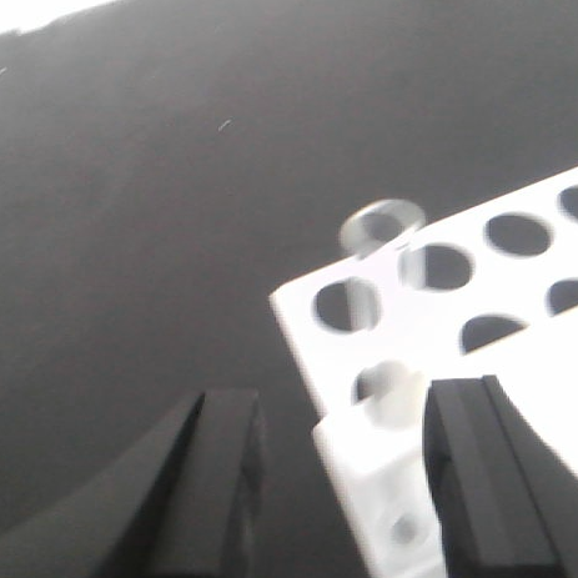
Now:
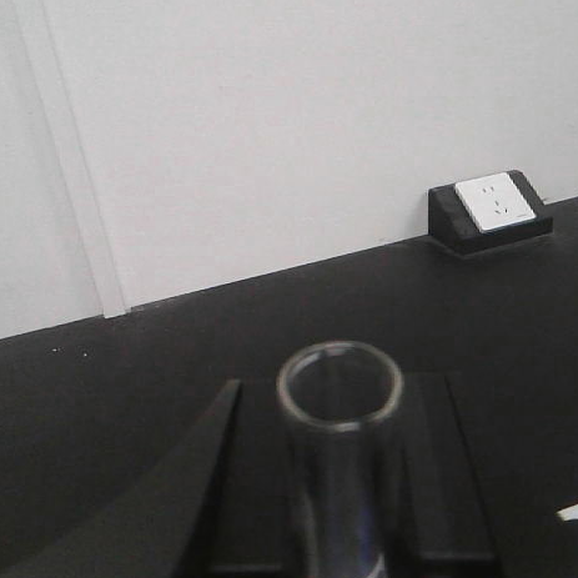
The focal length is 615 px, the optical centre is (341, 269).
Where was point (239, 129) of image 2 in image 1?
out of view
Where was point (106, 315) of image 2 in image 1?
[23, 28]
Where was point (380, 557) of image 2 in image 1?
moved
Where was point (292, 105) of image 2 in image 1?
out of view
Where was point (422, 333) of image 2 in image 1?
[419, 17]
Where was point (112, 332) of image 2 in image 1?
[33, 45]
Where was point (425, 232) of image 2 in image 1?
out of view
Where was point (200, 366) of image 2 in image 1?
[143, 74]
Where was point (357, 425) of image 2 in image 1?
on the gripper
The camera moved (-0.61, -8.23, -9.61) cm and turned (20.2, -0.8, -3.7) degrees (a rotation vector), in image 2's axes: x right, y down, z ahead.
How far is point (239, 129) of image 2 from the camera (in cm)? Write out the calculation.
Same point in image 1: out of view, so can't triangulate
Estimated depth ≈ 72.0 cm
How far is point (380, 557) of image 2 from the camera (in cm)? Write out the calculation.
Same point in image 1: it moved, so can't triangulate
Estimated depth ≈ 9.1 cm
